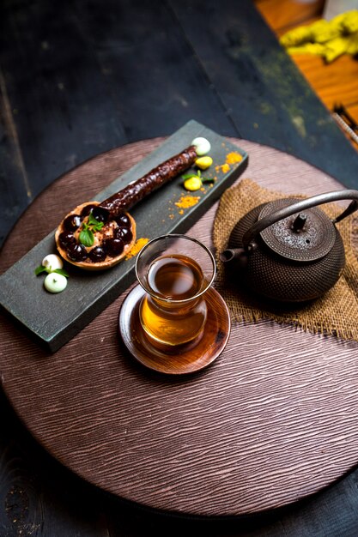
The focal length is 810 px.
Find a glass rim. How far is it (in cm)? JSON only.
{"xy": [186, 238], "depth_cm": 75.7}
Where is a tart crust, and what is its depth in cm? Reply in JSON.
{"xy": [97, 234], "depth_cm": 81.7}
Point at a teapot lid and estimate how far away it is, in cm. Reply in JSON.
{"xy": [299, 232], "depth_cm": 75.9}
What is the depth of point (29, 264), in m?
0.815
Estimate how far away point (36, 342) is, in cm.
78.4
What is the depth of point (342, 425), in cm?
74.1
